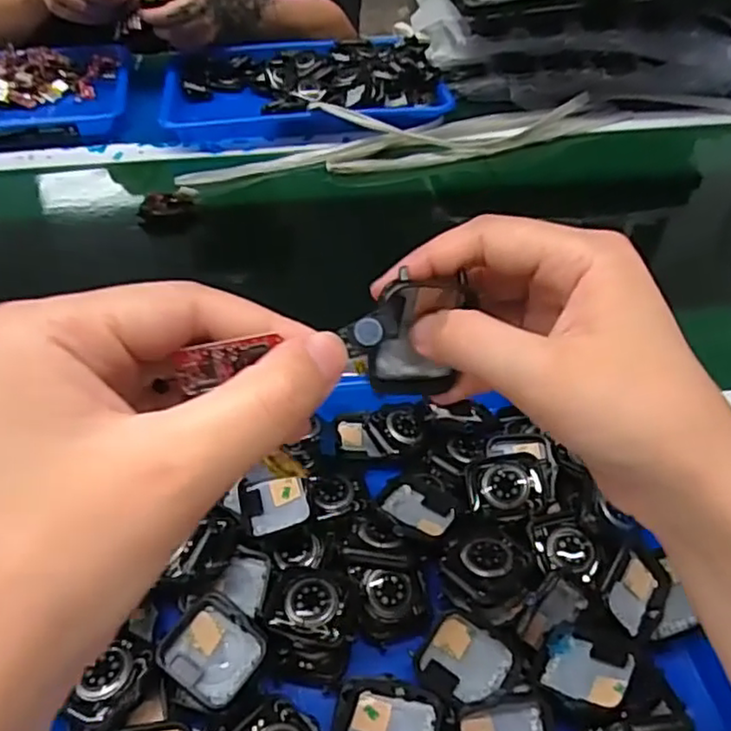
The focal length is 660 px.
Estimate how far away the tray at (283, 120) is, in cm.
79.8
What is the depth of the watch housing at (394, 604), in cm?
32.5
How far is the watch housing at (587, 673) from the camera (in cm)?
29.2
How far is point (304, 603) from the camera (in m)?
0.309
